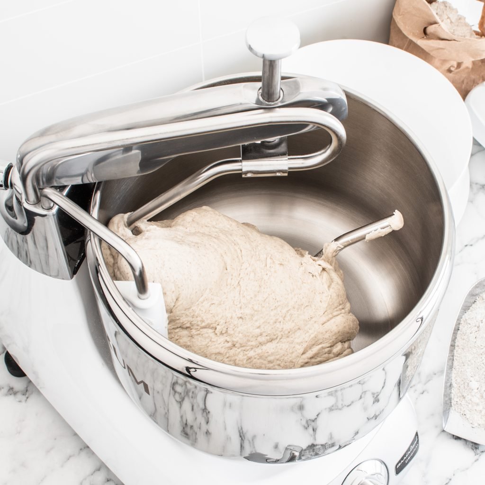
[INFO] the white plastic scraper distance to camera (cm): 52.9
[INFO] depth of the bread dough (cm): 61.7
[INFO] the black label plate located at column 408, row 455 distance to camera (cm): 65.2
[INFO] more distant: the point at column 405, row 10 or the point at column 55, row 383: point at column 405, row 10
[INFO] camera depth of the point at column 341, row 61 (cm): 78.4
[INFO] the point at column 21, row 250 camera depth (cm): 57.7
